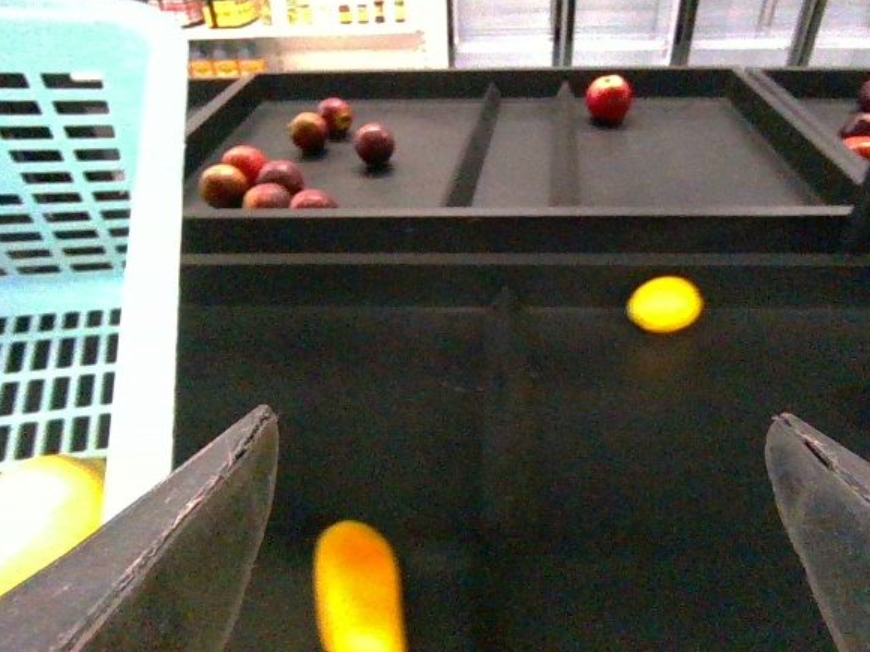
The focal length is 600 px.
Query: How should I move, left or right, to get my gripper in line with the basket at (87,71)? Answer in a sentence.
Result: With the gripper as reference, the basket at (87,71) sits to the left.
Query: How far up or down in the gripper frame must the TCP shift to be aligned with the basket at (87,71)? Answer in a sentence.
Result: To bring the jaws onto the basket at (87,71) vertically in the wrist view, the gripper should travel 2.3 cm up.
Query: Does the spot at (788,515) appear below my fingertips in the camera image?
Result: Yes.
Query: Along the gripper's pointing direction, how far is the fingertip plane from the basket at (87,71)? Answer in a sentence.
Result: The fingertips would draw even with the basket at (87,71) after a forward move of 22.3 cm.
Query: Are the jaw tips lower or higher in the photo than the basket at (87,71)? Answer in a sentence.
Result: In the photo, the jaw tips appear lower than the basket at (87,71).
